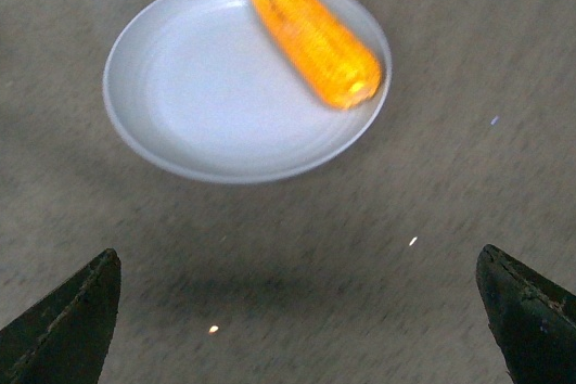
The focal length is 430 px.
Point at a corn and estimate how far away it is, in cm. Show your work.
Position in the image: (340, 67)
Opposite edges: (289, 59), (332, 15)
Size in the image = √((332 − 289)² + (59 − 15)²) = 62 px
Real size ≈ 4.7 cm
Depth = focal length × real size / size in the image = 430 × 4.7 / 62 = 32.6 cm
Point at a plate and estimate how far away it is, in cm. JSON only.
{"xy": [207, 100], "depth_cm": 35.1}
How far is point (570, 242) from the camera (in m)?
0.28
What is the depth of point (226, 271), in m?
0.28
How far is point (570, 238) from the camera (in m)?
0.28
